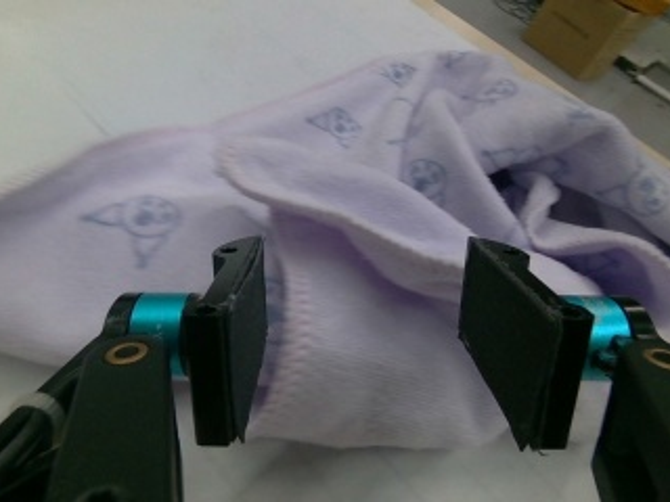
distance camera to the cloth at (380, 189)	5 in.
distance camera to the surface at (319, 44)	12 in.
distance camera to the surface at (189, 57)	9 in.
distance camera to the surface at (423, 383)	4 in.
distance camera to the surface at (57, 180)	5 in.
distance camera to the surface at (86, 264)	5 in.
